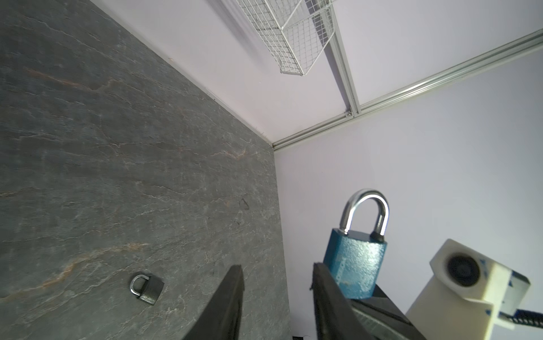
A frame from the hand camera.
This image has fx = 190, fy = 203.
Q1. To focus on the black padlock near [151, 289] instead of the blue padlock near [355, 250], should a photographer set the lens nearer or farther?
A1. farther

Q2. With x set to the blue padlock near [355, 250]'s center column, would img[:, :x] contain the black padlock near [151, 289]'s center?
A2. yes

Q3. Sliding the blue padlock near [355, 250] straight sideways in the image until it meets the black padlock near [151, 289], which direction would it travel: left or right?
A3. left

Q4. If they were exactly equal in size, which would fill more of the frame: the blue padlock near [355, 250] or the black padlock near [151, 289]?
A4. the blue padlock

